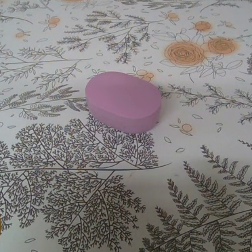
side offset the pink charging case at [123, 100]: 0.3 centimetres to the left
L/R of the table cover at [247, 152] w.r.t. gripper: Right
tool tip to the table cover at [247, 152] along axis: 9.0 centimetres
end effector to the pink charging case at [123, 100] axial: 11.0 centimetres
